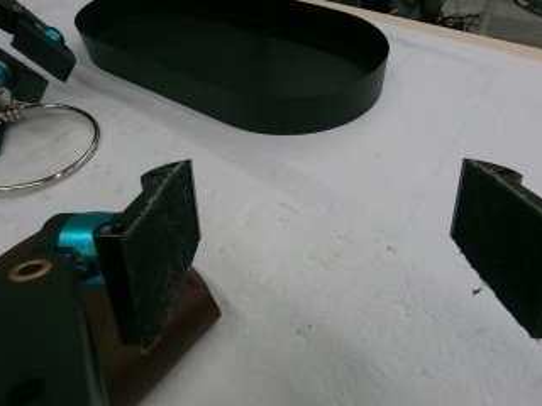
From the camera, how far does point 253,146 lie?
0.246 m

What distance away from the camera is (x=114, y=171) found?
23.7 centimetres

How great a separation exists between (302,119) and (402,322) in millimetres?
142

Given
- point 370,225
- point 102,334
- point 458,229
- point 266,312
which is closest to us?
point 458,229

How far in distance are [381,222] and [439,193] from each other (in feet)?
0.138

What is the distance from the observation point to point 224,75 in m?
0.312

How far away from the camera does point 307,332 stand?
0.157 meters

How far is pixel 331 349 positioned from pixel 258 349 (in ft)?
0.099

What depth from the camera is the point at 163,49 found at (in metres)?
0.352

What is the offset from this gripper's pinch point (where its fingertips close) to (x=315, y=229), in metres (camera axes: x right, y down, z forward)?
(0.008, 0.008, 0.083)

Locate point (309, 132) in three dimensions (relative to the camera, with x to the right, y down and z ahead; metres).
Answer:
(0.026, -0.048, 0.250)

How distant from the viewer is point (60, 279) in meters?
0.062

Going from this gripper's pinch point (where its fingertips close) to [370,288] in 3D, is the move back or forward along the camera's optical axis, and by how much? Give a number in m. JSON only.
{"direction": "forward", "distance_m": 0.057}

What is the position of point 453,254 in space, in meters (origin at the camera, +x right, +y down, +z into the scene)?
(0.091, 0.026, 0.177)

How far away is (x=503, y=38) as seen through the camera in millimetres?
1693

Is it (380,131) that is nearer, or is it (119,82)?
(380,131)

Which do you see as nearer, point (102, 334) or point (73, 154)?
point (102, 334)

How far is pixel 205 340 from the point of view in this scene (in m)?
0.158

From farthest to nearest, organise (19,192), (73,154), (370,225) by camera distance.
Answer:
(73,154) > (19,192) > (370,225)

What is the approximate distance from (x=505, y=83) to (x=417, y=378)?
0.828ft

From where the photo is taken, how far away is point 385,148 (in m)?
0.236

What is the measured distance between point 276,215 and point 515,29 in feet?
7.097

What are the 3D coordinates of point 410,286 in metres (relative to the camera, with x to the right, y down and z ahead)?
(0.065, 0.039, 0.167)

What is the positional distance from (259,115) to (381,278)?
0.132 m

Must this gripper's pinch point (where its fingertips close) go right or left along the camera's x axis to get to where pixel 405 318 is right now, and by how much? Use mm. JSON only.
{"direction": "right", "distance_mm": 42}

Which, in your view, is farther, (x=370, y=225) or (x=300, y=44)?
(x=300, y=44)

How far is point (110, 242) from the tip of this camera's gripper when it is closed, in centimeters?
6.2
